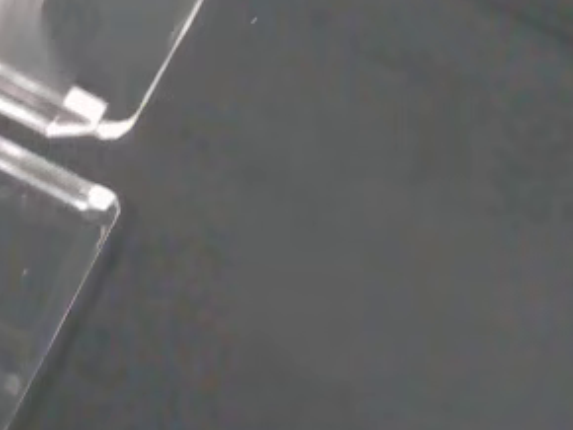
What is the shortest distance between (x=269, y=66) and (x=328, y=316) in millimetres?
98

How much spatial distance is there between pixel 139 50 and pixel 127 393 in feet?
0.625

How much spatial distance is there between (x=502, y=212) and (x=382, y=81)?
0.066 m

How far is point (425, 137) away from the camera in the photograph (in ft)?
1.476

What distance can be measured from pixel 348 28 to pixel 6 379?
190 millimetres

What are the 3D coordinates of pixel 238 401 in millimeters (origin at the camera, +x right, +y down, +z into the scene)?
(-15, 59, 383)

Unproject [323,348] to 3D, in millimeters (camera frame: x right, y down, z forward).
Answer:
(12, 44, 400)

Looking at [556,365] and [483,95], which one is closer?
[556,365]

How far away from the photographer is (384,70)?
17.97 inches

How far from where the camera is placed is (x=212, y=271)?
399 millimetres

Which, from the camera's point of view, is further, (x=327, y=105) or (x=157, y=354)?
(x=327, y=105)

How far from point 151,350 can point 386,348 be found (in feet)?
0.266

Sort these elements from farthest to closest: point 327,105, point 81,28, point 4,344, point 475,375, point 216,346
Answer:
point 327,105, point 475,375, point 216,346, point 4,344, point 81,28

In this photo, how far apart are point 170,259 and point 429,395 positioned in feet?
0.320

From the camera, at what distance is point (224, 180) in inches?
16.32

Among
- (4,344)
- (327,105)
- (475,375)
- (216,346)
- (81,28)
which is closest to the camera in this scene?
(81,28)

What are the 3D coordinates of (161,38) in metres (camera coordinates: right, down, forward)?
(-0.021, -0.030, 0.205)

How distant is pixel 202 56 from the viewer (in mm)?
433

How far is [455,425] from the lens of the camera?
40.4cm

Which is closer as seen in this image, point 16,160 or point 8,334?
point 8,334

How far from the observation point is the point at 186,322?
388 mm

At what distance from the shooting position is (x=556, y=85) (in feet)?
1.577

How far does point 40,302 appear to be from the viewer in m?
0.373
